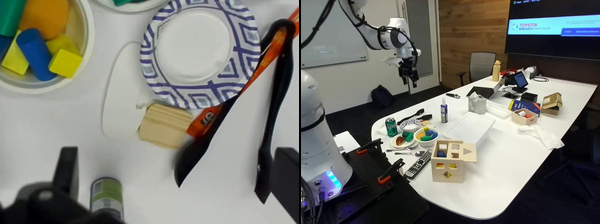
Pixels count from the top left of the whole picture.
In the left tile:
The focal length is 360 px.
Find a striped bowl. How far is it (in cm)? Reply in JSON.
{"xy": [200, 47], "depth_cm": 48.3}
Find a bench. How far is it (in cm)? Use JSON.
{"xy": [25, 123], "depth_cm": 52.9}
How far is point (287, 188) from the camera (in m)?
0.146
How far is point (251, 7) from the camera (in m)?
0.467
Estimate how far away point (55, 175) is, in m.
0.132
